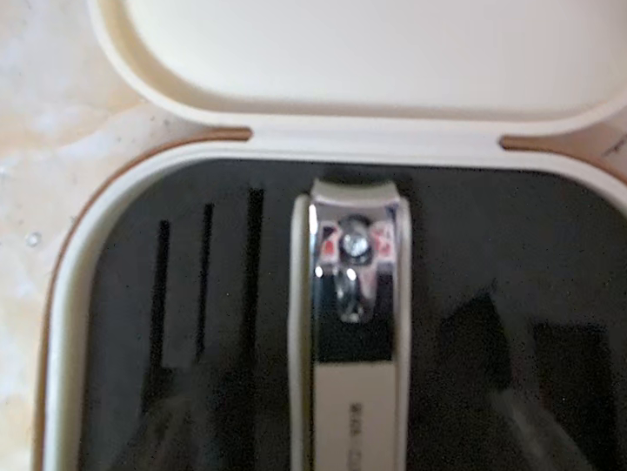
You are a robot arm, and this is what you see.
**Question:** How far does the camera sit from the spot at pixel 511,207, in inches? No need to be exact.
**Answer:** 4

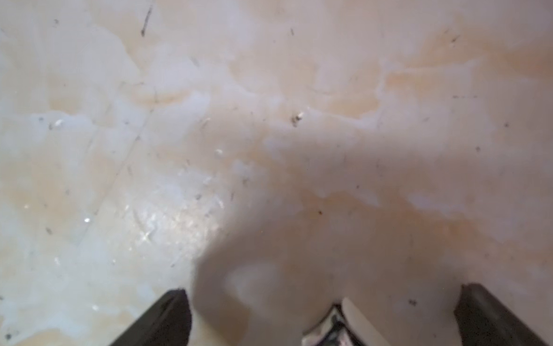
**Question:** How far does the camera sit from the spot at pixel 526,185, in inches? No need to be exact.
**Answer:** 3

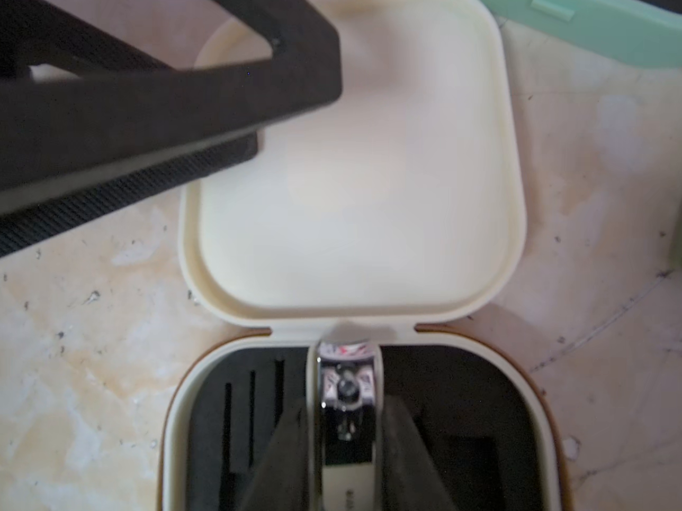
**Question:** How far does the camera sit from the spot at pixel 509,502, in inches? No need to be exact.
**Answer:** 4

